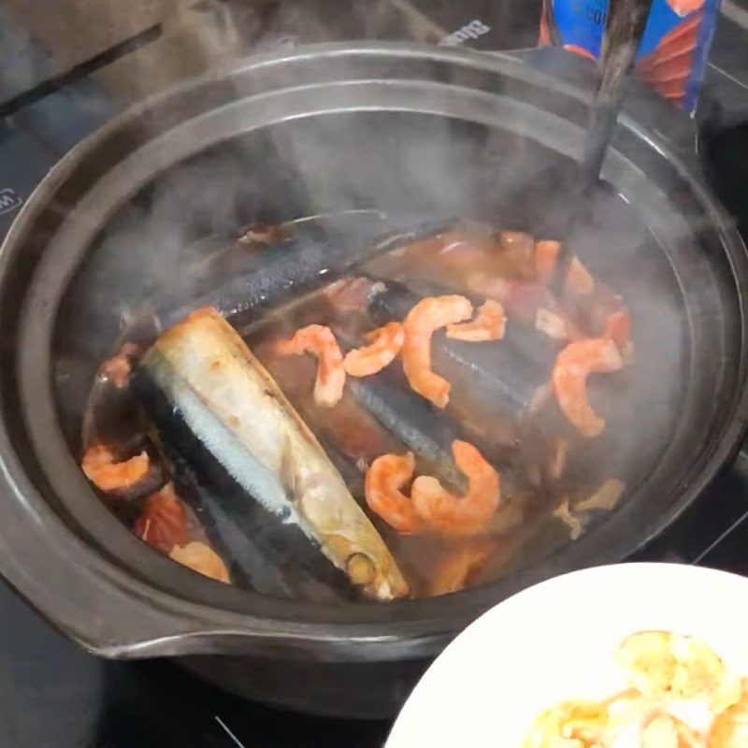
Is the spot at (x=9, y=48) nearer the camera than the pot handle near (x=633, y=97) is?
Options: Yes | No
No
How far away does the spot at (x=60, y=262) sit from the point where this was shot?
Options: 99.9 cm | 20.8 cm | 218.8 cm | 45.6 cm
45.6 cm
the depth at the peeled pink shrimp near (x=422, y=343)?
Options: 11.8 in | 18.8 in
18.8 in
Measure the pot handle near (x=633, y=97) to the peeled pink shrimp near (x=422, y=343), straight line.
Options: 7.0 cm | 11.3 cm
11.3 cm
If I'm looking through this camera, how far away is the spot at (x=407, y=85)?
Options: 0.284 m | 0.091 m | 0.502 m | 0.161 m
0.502 m
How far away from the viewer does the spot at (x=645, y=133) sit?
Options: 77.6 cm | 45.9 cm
45.9 cm
